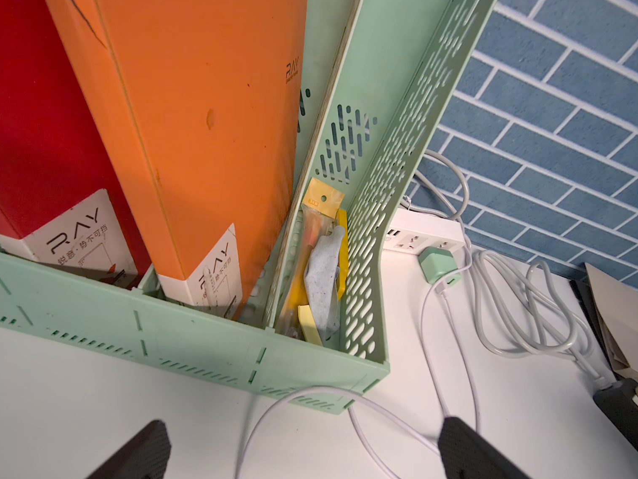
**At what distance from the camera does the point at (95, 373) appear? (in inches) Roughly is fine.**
8

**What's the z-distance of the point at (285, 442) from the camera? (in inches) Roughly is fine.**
8

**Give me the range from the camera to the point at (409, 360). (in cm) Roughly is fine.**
30

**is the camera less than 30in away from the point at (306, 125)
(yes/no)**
yes

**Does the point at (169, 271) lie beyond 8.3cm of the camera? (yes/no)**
yes

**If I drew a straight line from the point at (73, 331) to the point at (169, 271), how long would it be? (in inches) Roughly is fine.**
4

